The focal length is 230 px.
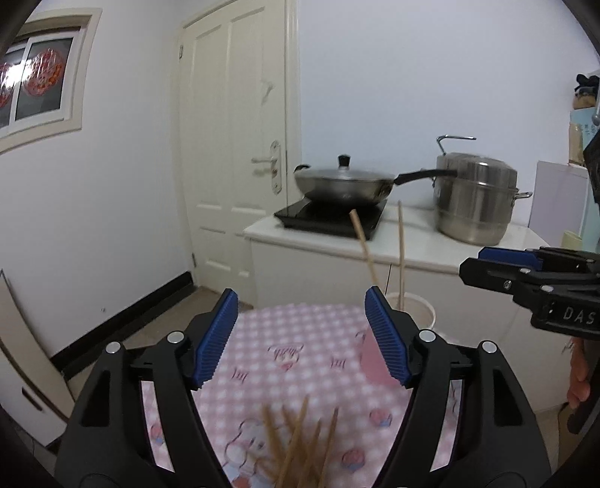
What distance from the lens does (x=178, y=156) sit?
4.396 ft

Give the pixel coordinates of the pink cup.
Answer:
(413, 312)

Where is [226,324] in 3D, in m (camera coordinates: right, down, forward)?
(-0.034, 0.042, 0.096)

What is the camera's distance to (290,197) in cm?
109.5

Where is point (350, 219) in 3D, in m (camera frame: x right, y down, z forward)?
(0.124, -0.031, 0.594)

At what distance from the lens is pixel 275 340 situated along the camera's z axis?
13.52 inches

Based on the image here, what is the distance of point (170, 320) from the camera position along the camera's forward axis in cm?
127.4

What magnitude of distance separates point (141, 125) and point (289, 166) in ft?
3.399

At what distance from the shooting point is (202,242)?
1.493m

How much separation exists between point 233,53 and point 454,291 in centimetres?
142.5

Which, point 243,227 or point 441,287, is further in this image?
point 243,227

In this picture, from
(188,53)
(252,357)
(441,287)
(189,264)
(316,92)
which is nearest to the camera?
(252,357)

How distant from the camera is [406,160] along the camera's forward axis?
32.43 inches

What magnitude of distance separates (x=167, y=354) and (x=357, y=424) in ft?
0.839

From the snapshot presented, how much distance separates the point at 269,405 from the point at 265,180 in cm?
101.8

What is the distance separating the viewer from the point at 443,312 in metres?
0.454

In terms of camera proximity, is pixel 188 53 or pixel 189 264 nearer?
pixel 188 53

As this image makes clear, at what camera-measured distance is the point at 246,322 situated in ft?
1.258
